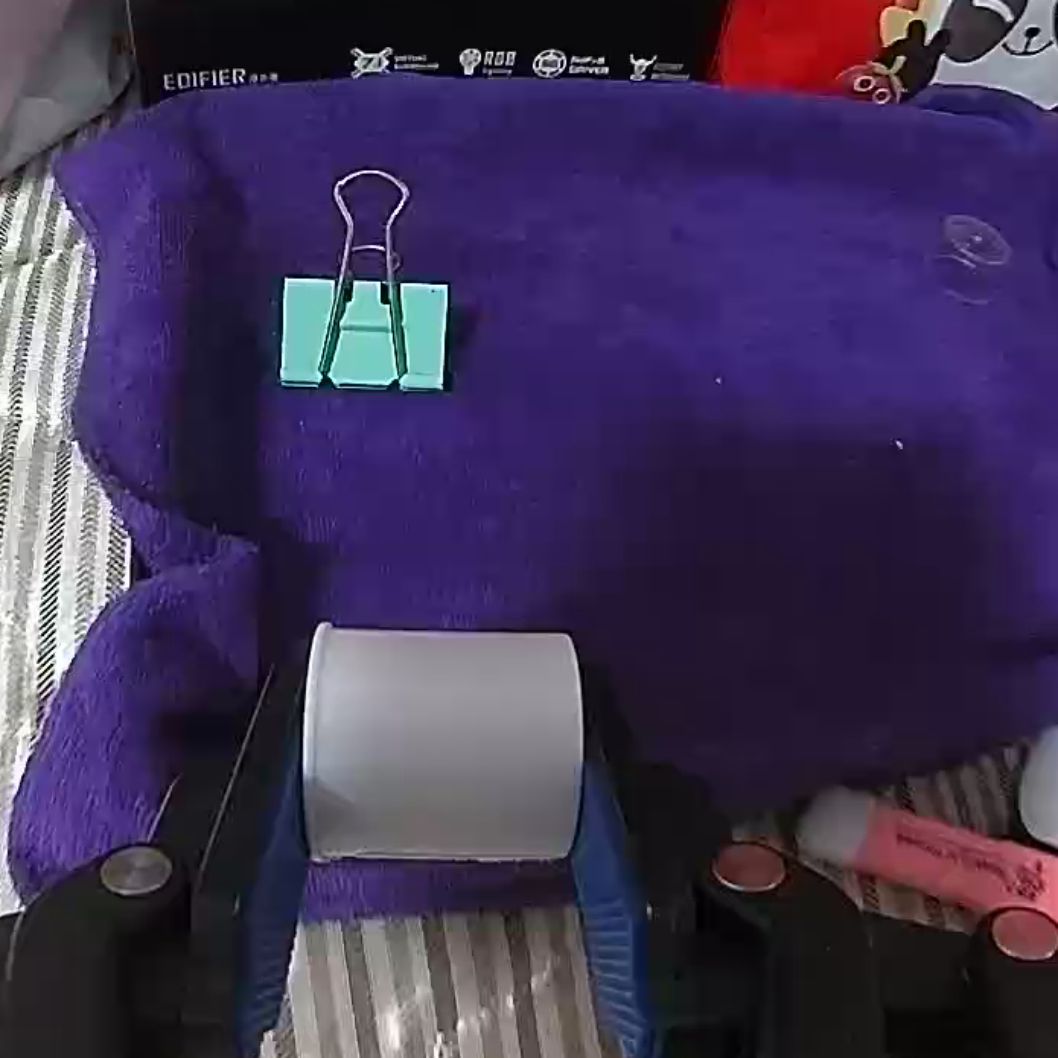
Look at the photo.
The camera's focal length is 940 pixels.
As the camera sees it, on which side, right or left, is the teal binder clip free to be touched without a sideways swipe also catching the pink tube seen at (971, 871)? left
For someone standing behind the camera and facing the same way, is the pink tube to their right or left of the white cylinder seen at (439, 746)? right
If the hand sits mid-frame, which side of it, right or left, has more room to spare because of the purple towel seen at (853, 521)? left
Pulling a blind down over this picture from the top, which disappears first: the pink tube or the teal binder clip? the teal binder clip
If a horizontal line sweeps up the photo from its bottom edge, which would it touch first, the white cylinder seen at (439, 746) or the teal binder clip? the white cylinder
